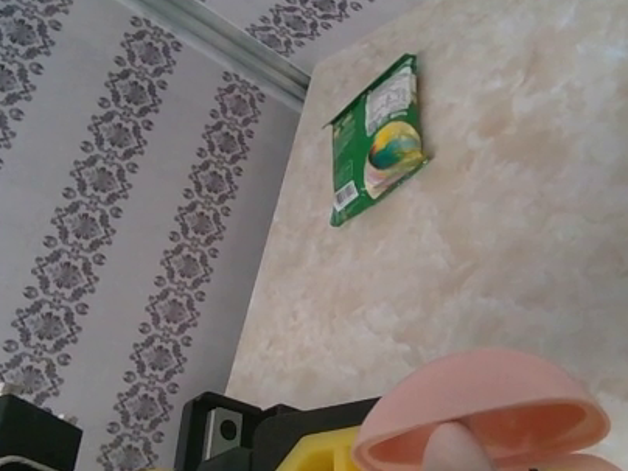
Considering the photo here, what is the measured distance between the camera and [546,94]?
0.49 metres

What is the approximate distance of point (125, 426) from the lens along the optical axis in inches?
28.07

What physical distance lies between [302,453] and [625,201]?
0.34 meters

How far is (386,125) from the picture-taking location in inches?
24.21

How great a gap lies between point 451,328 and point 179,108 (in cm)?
49.8

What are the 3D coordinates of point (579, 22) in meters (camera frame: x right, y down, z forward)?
(0.218, -0.175, 0.496)

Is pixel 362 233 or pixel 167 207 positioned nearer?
pixel 362 233

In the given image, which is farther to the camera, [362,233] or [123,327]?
[123,327]

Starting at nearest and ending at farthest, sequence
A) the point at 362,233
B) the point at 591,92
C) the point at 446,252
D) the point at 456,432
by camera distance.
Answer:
the point at 456,432 → the point at 591,92 → the point at 446,252 → the point at 362,233

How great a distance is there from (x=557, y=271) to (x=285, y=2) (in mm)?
511

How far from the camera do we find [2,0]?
0.70 m

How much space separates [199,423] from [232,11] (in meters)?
0.72

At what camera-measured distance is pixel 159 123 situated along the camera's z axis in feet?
2.60

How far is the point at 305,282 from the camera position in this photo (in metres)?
0.68

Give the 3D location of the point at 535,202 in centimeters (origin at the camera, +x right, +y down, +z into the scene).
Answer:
(17.0, -2.5, 46.0)

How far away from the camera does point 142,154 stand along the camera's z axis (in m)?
0.78

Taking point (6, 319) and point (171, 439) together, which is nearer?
point (6, 319)

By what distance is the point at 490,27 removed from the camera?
0.59 metres

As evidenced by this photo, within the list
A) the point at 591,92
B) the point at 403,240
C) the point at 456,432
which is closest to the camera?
the point at 456,432

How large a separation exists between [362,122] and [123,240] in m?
0.32

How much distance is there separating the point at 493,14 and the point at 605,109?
0.652ft

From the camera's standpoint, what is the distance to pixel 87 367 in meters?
0.70

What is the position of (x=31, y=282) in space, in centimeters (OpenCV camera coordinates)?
(-30.5, 5.1, 68.0)
